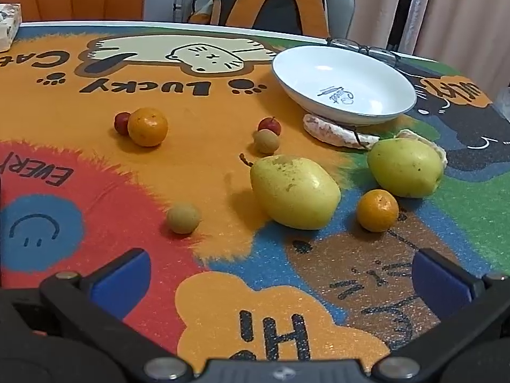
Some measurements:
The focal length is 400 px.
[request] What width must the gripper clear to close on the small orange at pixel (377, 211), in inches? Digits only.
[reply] 1.6
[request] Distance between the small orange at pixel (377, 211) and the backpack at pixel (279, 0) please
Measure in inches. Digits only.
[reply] 29.9
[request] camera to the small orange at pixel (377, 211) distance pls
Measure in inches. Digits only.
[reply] 13.8
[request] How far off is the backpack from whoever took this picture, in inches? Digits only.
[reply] 37.8
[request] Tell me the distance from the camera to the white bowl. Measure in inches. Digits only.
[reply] 23.1
